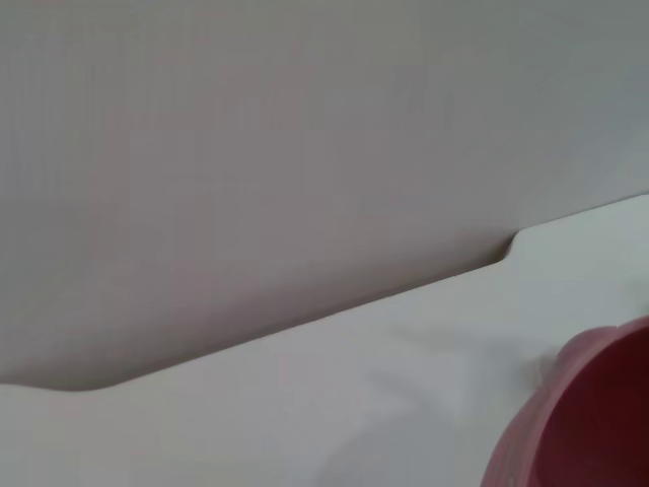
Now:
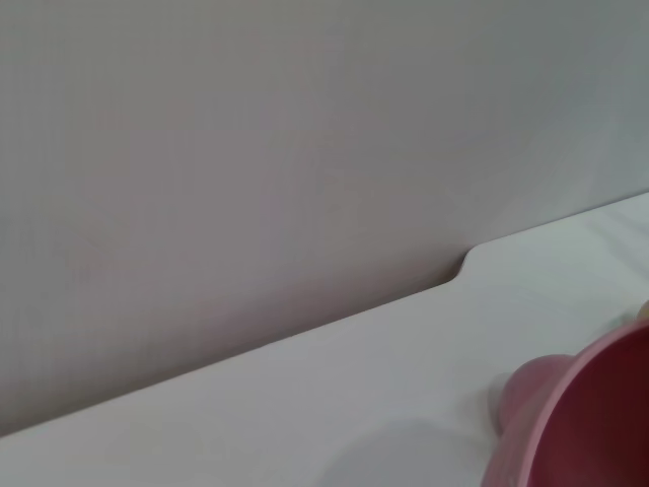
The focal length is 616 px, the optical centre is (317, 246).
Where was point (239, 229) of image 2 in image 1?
[320, 207]
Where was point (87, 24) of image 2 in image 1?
[224, 22]
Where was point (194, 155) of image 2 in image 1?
[292, 138]
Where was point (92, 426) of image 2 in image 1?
[194, 377]
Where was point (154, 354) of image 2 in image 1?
[238, 319]
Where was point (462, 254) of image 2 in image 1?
[508, 237]
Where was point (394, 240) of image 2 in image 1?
[450, 222]
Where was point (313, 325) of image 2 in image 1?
[372, 299]
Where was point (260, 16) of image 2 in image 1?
[360, 15]
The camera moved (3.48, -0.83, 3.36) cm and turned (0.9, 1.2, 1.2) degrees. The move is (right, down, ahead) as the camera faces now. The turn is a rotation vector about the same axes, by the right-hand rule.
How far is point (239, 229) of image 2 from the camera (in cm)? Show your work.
Match in image 1: (320, 207)
Lens distortion: small
Without the rotation = (320, 207) rotated by (-0.9, -1.2, -1.2) degrees = (306, 217)
Disparity in x = 306 - 239 = 67 px
Pixels from centre = 306 - 317 = -11 px
Depth = (focal length * move right - pixels from centre * move ahead) / disparity = (616 * 3.48 - (-11) * 3.36) / 67 = (2143.68 - (-36.96)) / 67 = 2180.64 / 67 = 32.5 cm
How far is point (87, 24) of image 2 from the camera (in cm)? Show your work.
Match in image 1: (224, 22)
Lens distortion: small
Without the rotation = (224, 22) rotated by (-0.9, -1.2, -1.2) degrees = (207, 34)
Disparity in x = 207 - 87 = 120 px
Pixels from centre = 207 - 317 = -110 px
Depth = (focal length * move right - pixels from centre * move ahead) / disparity = (616 * 3.48 - (-110) * 3.36) / 120 = (2143.68 - (-369.6)) / 120 = 2513.28 / 120 = 20.9 cm
